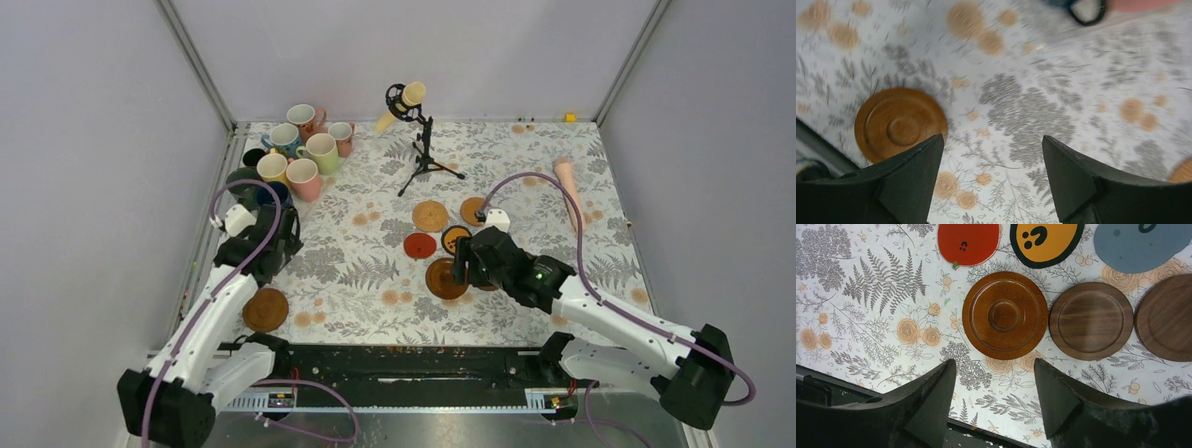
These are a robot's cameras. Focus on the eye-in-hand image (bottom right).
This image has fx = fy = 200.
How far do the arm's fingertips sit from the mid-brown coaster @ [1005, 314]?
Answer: 11.7 cm
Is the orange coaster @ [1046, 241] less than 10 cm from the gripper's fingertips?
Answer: No
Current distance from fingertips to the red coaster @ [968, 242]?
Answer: 18.3 cm
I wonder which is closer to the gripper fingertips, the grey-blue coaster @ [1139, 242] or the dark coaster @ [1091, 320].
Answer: The dark coaster
